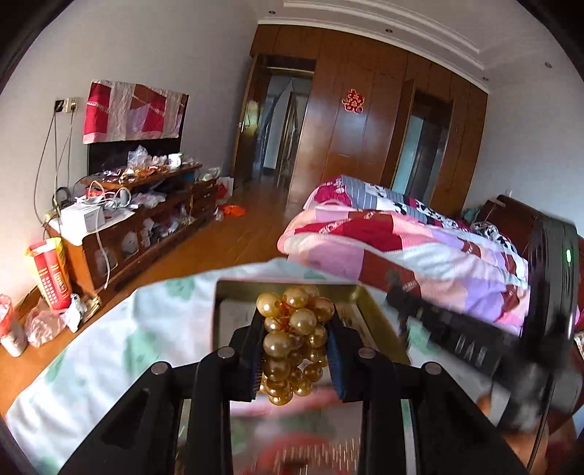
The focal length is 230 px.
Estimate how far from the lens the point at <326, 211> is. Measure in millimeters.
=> 982 mm
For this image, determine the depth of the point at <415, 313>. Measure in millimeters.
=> 141 mm
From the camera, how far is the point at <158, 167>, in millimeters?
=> 1071 mm
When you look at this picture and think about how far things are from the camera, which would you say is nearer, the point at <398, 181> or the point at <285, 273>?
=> The point at <285, 273>
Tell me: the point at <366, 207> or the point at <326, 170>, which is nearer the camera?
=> The point at <366, 207>
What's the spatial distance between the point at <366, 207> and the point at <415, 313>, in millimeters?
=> 1136 mm
